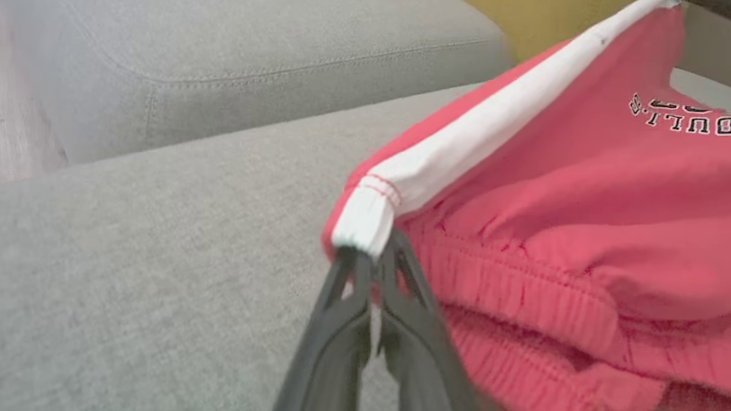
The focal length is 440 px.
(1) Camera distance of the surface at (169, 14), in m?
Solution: 0.426 meters
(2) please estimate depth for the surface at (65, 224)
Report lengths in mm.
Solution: 179 millimeters
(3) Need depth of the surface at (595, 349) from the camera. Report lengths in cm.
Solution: 11.0 centimeters
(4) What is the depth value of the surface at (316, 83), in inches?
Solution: 17.4 inches
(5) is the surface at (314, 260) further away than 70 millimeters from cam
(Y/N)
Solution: Y
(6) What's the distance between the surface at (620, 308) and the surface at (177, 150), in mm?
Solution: 213 millimeters
